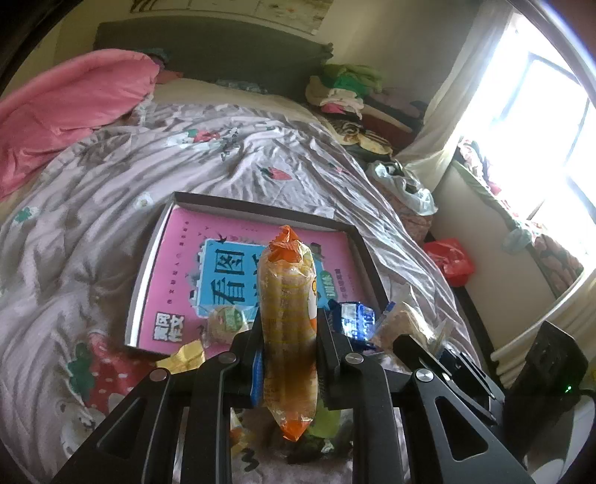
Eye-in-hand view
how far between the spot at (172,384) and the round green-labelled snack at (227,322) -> 5.6 inches
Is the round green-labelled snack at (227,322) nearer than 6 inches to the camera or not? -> no
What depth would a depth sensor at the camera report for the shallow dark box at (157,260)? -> 9.4 inches
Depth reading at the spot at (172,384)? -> 2.5 inches
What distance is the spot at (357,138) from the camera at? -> 56.1 inches
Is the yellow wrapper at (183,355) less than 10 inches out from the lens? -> yes
